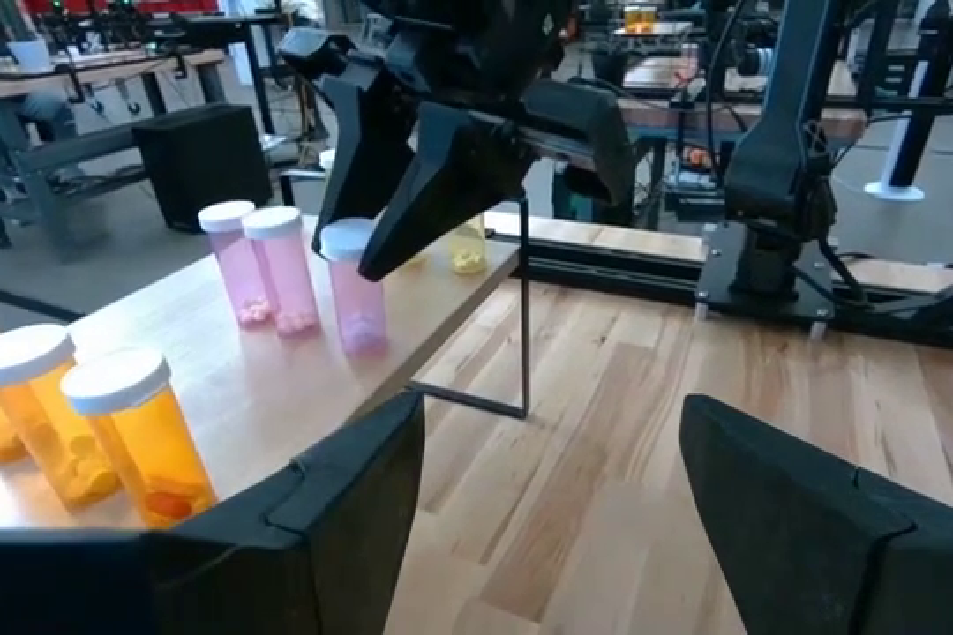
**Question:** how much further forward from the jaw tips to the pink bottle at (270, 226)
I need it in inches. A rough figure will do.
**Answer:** 7

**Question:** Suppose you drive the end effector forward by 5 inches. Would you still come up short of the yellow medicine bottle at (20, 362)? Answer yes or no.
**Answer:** No

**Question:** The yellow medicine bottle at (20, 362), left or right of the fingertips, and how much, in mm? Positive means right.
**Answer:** -160

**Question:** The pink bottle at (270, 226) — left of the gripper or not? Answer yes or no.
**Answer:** Yes

